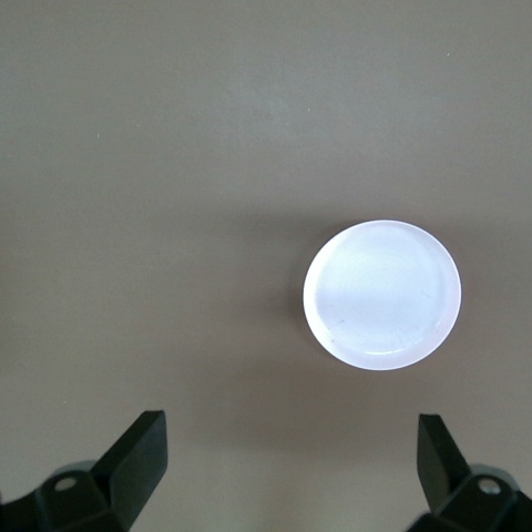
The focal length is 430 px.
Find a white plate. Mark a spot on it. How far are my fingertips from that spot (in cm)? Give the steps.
Where the fingertips would meet: pixel (295, 424), depth ≈ 16.4 cm
White plate: pixel (381, 283), depth ≈ 51.8 cm
Forward = object depth - fingertip depth = 51.8 - 16.4 = 35.4 cm
Right of the fingertips ≈ 8.0 cm
Down from the fingertips ≈ -4.1 cm
Straight-line distance = sqrt(forward^2 + right^2 + down^2) = sqrt(35.4^2 + 8.0^2 + (-4.1)^2) = 36.5 cm
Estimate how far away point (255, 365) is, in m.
0.549
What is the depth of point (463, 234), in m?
0.506
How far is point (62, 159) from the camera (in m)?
0.493
